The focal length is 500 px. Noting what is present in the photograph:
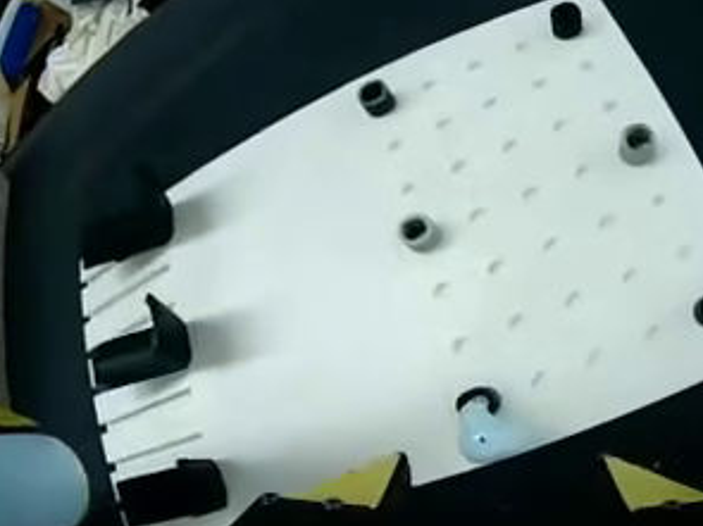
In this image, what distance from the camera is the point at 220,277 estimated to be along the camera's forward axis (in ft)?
0.703

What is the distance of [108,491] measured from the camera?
0.239m

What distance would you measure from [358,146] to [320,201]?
0.086 feet

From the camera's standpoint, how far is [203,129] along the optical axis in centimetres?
25.4

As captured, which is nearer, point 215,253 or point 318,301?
point 318,301

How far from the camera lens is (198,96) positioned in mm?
264

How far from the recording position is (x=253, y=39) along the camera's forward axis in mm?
256

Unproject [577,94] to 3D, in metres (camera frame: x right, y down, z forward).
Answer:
(0.079, -0.063, 0.161)

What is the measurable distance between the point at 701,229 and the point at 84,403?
0.315 metres

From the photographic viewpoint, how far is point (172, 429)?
0.698ft

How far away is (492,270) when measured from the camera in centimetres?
16.1

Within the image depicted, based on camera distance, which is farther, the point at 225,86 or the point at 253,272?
the point at 225,86

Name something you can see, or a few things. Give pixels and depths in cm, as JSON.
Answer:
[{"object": "pale-blue earbud", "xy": [487, 431], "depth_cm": 12.2}]

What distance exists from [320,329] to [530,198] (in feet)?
0.292

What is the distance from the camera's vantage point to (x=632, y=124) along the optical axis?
13.8 centimetres

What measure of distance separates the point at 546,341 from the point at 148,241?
180mm

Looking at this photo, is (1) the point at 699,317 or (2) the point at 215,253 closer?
(1) the point at 699,317

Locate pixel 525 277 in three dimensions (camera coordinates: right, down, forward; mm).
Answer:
(56, 5, 156)
